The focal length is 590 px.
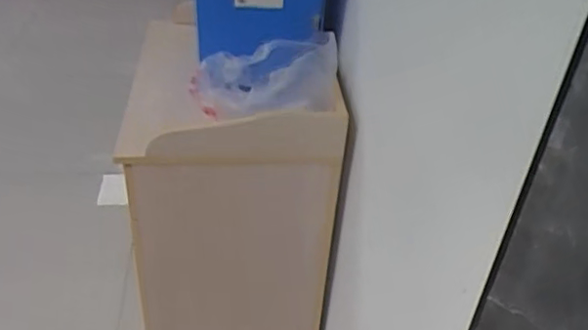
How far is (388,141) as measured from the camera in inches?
37.54

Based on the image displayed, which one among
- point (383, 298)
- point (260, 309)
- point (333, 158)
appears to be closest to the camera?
point (333, 158)

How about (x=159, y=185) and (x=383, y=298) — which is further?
(x=383, y=298)

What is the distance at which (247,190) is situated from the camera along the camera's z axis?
3.490 ft

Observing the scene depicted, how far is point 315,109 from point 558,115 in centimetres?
57.2

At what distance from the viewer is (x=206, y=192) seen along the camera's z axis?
3.475 ft

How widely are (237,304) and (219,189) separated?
409 mm

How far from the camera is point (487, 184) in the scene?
101.9cm

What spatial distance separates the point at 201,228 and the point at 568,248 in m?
0.855

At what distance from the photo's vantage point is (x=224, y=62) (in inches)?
37.35

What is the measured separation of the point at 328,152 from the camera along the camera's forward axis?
0.974 meters

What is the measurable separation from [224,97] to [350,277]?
47.7cm

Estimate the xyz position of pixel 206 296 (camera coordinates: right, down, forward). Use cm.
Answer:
(-19.8, 29.8, 134.7)

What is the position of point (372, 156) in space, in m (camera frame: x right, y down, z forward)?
(0.130, -0.014, 0.983)

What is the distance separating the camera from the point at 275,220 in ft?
3.744

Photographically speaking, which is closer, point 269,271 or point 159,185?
point 159,185

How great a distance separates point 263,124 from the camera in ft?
3.016

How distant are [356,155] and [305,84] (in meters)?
0.155

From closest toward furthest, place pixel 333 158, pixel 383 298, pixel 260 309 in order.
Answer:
pixel 333 158
pixel 383 298
pixel 260 309

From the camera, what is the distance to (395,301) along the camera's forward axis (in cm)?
122.0

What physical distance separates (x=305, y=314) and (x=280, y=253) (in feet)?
0.715

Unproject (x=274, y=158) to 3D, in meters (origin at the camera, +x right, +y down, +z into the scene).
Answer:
(-0.031, -0.010, 0.976)

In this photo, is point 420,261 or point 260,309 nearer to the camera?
point 420,261
